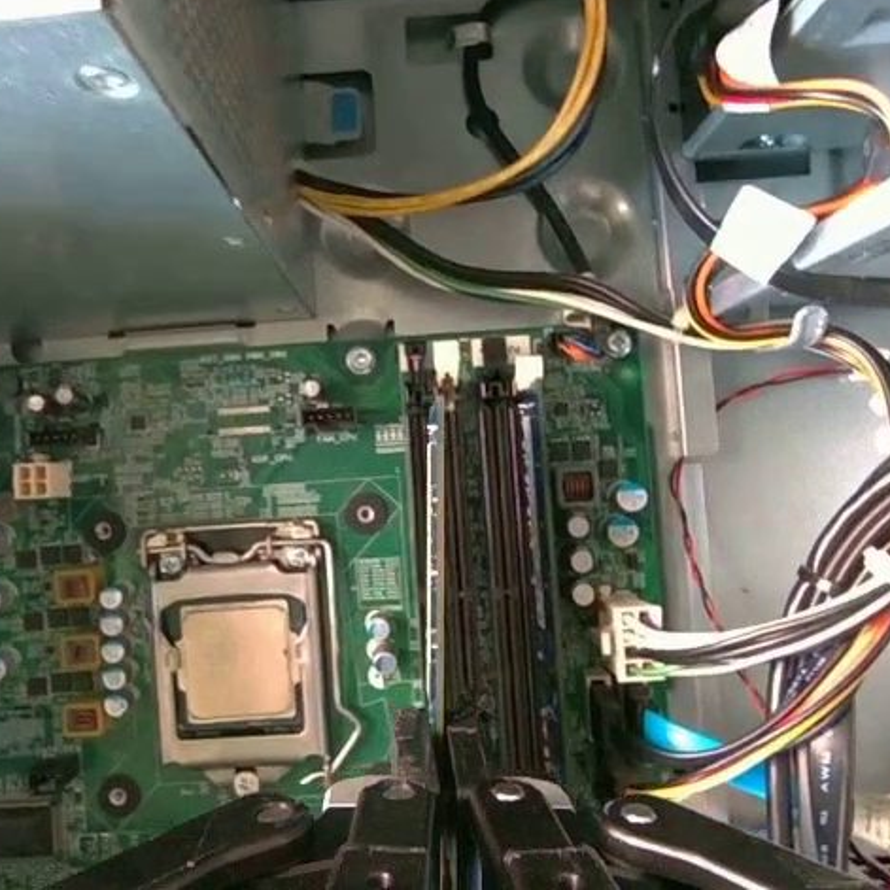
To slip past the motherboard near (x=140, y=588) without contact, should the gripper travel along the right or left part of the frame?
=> Right
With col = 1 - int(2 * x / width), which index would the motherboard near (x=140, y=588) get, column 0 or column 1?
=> Column 1
